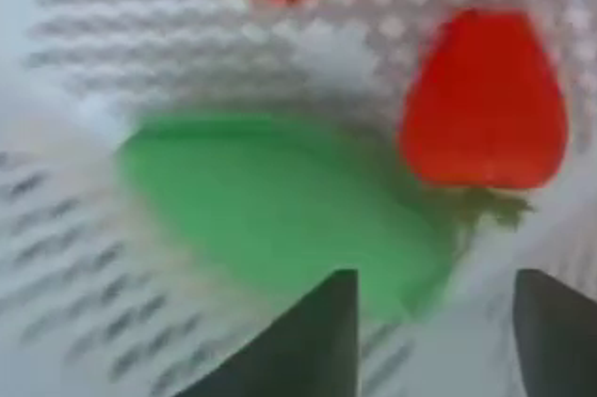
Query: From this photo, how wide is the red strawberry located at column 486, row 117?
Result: 3.6 centimetres
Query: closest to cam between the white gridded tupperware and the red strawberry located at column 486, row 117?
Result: the red strawberry
